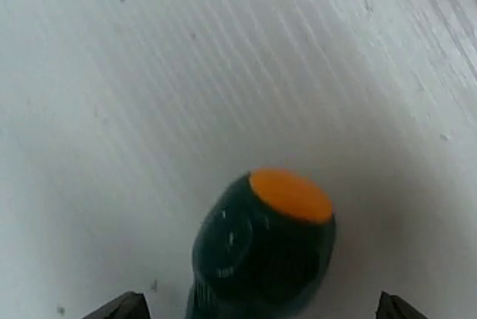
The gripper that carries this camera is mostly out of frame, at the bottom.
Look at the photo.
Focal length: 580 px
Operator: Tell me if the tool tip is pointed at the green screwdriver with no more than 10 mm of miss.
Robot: no
